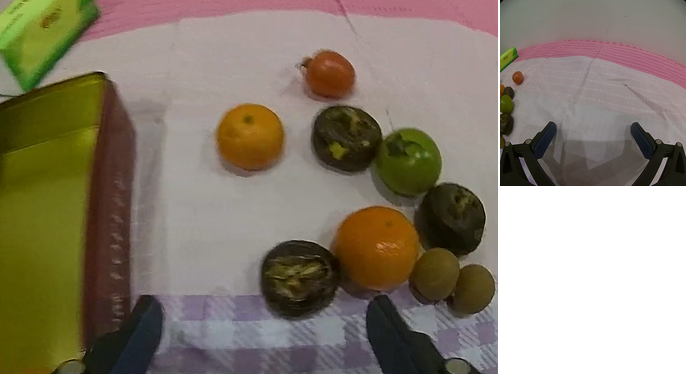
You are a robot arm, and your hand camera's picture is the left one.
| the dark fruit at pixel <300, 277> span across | 4 cm |
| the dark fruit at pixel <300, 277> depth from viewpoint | 14 cm |
